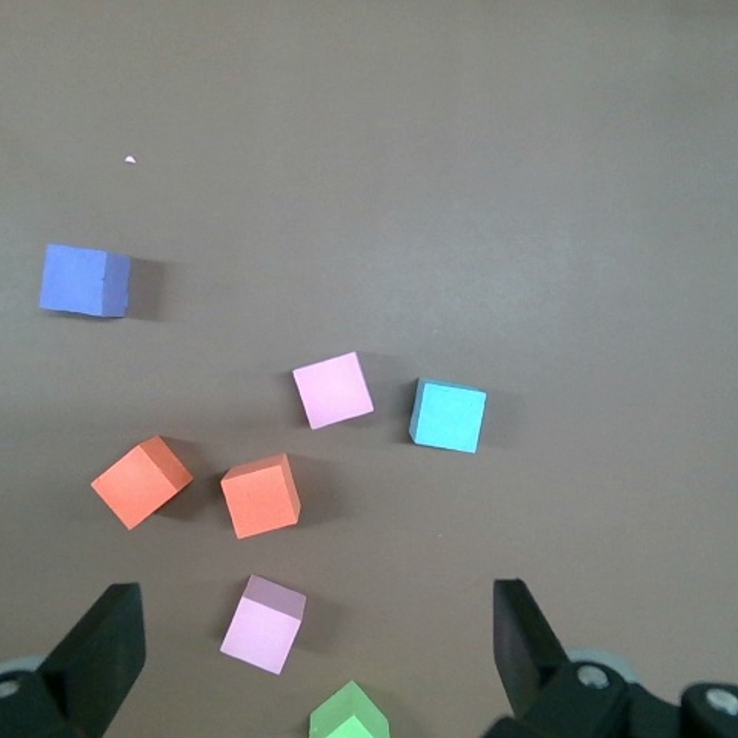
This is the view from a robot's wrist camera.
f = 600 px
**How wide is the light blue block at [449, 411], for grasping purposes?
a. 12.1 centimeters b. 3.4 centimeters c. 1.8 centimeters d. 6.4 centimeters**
d

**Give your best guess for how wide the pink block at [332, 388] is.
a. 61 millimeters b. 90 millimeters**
a

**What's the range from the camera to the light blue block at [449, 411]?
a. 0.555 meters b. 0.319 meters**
a

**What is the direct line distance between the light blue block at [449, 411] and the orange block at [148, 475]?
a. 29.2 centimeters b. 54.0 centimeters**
a

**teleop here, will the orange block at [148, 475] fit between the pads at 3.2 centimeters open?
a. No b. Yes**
a

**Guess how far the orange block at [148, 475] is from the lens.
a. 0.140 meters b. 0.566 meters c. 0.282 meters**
b

